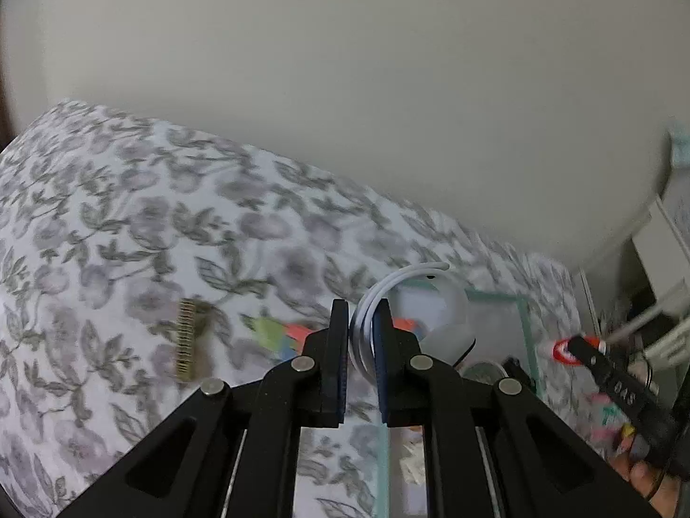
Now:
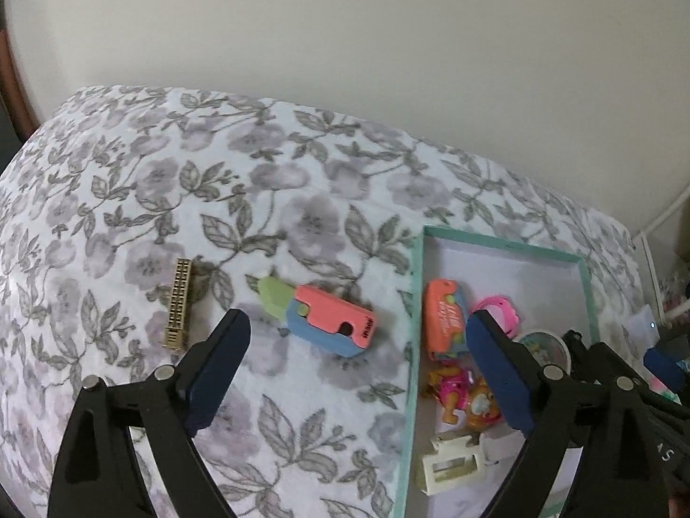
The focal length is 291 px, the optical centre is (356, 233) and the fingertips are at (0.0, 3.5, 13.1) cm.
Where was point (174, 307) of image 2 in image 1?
[182, 341]
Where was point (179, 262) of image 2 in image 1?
[184, 301]
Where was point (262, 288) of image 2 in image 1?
[258, 326]
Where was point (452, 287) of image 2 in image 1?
[410, 324]
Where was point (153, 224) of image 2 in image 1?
[149, 261]
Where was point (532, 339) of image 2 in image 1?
[477, 368]
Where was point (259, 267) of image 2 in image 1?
[251, 307]
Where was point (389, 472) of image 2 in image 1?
[369, 473]
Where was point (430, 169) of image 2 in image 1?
[391, 223]
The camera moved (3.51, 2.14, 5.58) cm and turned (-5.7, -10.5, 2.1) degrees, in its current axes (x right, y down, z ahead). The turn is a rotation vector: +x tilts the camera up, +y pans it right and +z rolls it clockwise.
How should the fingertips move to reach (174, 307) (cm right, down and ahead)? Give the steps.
Match in image 1: (182, 341)
Lens distortion: large, but it mostly cancels out here
Without the rotation = (182, 341) rotated by (5.7, 10.5, -2.1) degrees = (255, 306)
Shift in x = 255 - 174 = 81 px
Pixels from centre = 255 - 356 = -101 px
Depth = (focal length × move right - pixels from centre × move ahead) / shift = (291 × 3.51 - (-101) × 5.58) / 81 = (1021.41 - (-563.58)) / 81 = 1584.99 / 81 = 19.6 cm
Right of the camera ≈ -14.7 cm
Down from the camera ≈ 5.9 cm
From the fingertips = (right, down, depth) - fingertips = (-14.7, 5.9, 19.6) - (0.0, 3.5, 13.1) = (-14.7, 2.4, 6.5) cm
Would closing now pinch that exact spot? no
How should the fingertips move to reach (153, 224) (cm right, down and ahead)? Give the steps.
Match in image 1: (149, 261)
Lens distortion: large, but it mostly cancels out here
Without the rotation = (149, 261) rotated by (5.7, 10.5, -2.1) degrees = (222, 236)
Shift in x = 222 - 153 = 69 px
Pixels from centre = 222 - 356 = -134 px
Depth = (focal length × move right - pixels from centre × move ahead) / shift = (291 × 3.51 - (-134) × 5.58) / 69 = (1021.41 - (-747.72)) / 69 = 1769.13 / 69 = 25.6 cm
Right of the camera ≈ -21.8 cm
Down from the camera ≈ -1.0 cm
From the fingertips = (right, down, depth) - fingertips = (-21.8, -1.0, 25.6) - (0.0, 3.5, 13.1) = (-21.8, -4.5, 12.5) cm
Would closing now pinch that exact spot? no
